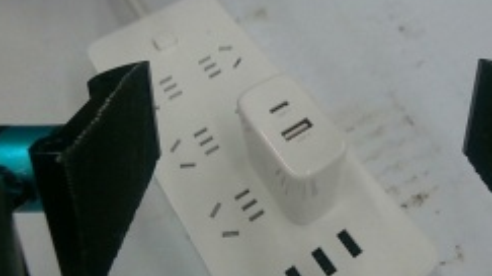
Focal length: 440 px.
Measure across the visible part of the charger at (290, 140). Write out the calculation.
Real span ≈ 5.9 cm
Edges: (254, 85), (331, 201)
Span in the image = √((331 - 254)² + (201 - 85)²) = 139 px
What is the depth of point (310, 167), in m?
0.16
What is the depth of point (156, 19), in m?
0.28
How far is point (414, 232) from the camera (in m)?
0.19
